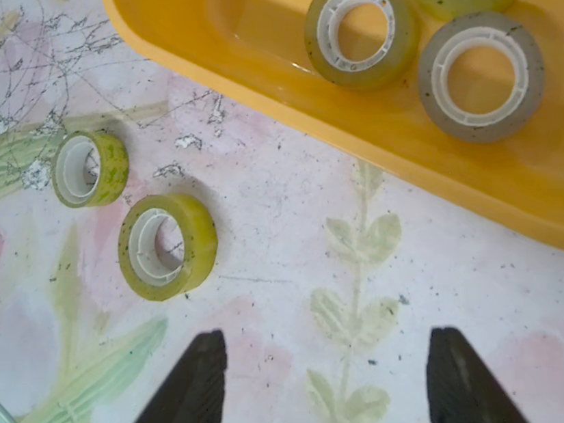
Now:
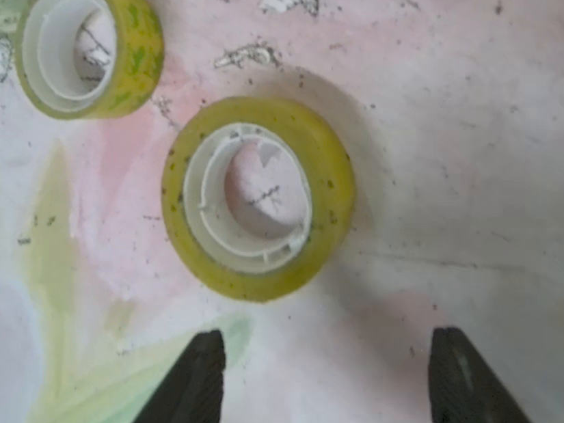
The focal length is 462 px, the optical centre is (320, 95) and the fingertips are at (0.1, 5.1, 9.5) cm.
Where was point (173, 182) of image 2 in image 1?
[123, 239]
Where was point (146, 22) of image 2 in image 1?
[118, 154]
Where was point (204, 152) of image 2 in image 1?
[139, 224]
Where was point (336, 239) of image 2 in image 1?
[207, 269]
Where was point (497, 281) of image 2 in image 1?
[280, 288]
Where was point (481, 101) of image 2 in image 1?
[272, 193]
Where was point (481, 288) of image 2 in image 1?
[273, 292]
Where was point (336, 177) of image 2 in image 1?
[197, 235]
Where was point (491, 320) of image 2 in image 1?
[277, 310]
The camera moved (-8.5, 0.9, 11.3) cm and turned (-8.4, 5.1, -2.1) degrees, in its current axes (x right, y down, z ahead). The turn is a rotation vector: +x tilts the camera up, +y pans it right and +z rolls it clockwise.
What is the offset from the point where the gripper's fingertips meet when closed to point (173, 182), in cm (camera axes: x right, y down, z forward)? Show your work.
In image 1: (123, 239)
Lens distortion: small
With the camera's turn undone = (123, 239) rotated by (8.4, -5.1, 2.1) degrees = (76, 164)
Shift in x = 76 - 173 = -97 px
Pixels from centre = 76 - 320 = -244 px
Depth = (focal length * move right - pixels from centre * move ahead) / shift = (462 * (-8.5) - (-244) * 11.3) / (-97) = (-3927 - (-2757.2)) / (-97) = -1169.8 / (-97) = 12.1 cm
Right of the camera ≈ -3.8 cm
Down from the camera ≈ 2.1 cm
From the fingertips = (right, down, depth) - fingertips = (-3.8, 2.1, 12.1) - (0.1, 5.1, 9.5) = (-3.9, -3.0, 2.6) cm
Would closing now pinch that exact spot? no
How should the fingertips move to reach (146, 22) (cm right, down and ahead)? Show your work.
In image 1: (118, 154)
Lens distortion: small
With the camera's turn undone = (118, 154) rotated by (8.4, -5.1, 2.1) degrees = (68, 79)
Shift in x = 68 - 146 = -78 px
Pixels from centre = 68 - 320 = -252 px
Depth = (focal length * move right - pixels from centre * move ahead) / shift = (462 * (-8.5) - (-252) * 11.3) / (-78) = (-3927 - (-2847.6)) / (-78) = -1079.4 / (-78) = 13.8 cm
Right of the camera ≈ -5.2 cm
Down from the camera ≈ -2.0 cm
From the fingertips = (right, down, depth) - fingertips = (-5.2, -2.0, 13.8) - (0.1, 5.1, 9.5) = (-5.3, -7.1, 4.3) cm
Would closing now pinch that exact spot? no
